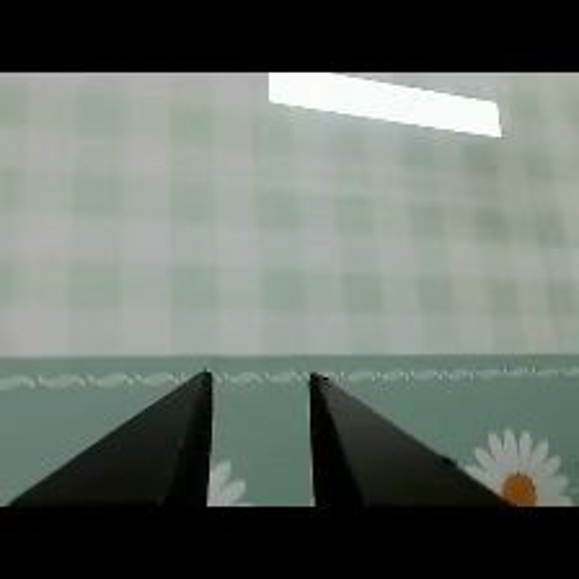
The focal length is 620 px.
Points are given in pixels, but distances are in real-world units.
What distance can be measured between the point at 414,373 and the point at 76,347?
290 mm

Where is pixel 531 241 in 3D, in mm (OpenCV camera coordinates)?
(270, -60, 642)

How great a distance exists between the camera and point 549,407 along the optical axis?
0.594 meters

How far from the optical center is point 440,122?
64.1cm

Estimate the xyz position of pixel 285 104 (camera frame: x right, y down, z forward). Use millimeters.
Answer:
(15, -183, 582)

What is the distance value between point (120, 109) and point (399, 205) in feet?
0.886

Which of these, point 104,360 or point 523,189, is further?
point 523,189

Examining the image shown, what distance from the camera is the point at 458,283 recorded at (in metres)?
0.597

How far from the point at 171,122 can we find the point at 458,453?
0.383m

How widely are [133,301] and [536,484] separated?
0.396 metres

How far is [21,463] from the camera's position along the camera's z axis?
0.425 metres

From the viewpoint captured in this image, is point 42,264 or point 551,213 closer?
point 42,264

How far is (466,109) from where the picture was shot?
65.7 cm

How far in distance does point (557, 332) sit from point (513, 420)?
11.1 cm

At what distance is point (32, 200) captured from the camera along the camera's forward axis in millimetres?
478

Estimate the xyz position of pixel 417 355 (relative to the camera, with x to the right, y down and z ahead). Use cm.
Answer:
(13.3, 5.0, 56.0)

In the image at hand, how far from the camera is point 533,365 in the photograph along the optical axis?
0.601 m

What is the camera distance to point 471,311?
0.593 m

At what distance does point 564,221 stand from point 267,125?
1.120 feet

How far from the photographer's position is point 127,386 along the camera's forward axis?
18.31 inches
